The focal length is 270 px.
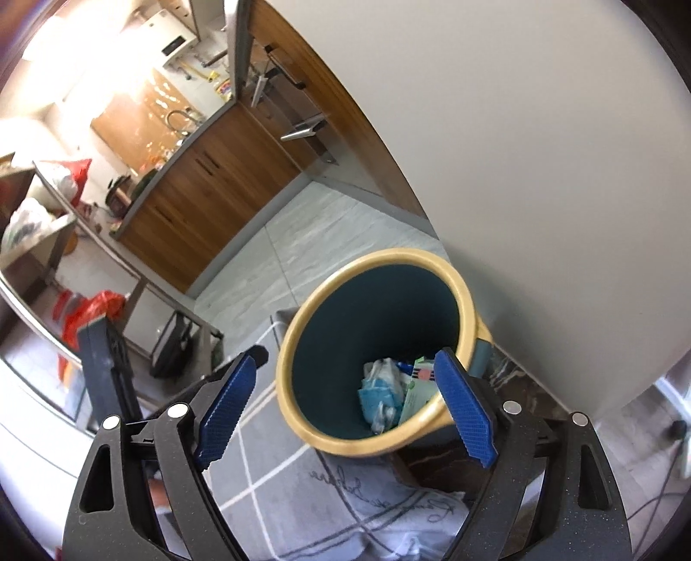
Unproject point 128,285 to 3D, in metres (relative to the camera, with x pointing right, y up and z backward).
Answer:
(-1.287, 0.004, -1.185)

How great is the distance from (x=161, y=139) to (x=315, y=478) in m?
2.410

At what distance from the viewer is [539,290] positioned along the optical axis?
191mm

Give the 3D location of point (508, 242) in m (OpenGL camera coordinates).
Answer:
(0.134, 0.036, -0.189)

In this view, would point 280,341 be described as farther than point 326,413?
Yes

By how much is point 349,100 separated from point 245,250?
1378mm

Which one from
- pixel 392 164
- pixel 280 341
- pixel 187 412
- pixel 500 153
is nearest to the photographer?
pixel 187 412

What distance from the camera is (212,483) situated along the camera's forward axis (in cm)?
31.3

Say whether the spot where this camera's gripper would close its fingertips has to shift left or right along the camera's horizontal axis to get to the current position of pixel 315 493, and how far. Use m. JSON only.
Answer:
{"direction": "left", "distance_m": 0.035}

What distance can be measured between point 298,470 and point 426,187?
13.62 inches

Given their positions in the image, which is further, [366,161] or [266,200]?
[266,200]

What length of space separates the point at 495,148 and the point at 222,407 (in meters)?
0.189

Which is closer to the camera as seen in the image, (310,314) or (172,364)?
(310,314)

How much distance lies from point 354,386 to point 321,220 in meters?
0.911

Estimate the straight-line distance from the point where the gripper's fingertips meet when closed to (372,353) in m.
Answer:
0.337

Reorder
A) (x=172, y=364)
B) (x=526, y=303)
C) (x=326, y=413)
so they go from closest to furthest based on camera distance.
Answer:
(x=526, y=303) → (x=326, y=413) → (x=172, y=364)

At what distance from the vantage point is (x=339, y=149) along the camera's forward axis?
0.709 metres

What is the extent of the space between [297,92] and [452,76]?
24.58 inches

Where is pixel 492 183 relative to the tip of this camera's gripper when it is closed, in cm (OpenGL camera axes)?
(10.0, 10.7, -2.5)

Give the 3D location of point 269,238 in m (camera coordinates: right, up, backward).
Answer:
(-0.440, 0.269, -1.471)

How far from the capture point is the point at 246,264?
1453 mm

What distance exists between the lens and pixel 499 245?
207mm

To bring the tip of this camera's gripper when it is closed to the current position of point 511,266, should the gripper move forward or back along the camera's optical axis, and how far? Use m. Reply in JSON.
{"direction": "forward", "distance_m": 0.081}

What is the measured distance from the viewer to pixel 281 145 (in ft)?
4.826

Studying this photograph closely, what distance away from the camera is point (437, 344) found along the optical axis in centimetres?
45.7

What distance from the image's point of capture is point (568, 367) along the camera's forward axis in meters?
0.214

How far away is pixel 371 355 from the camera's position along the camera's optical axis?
45.3 centimetres
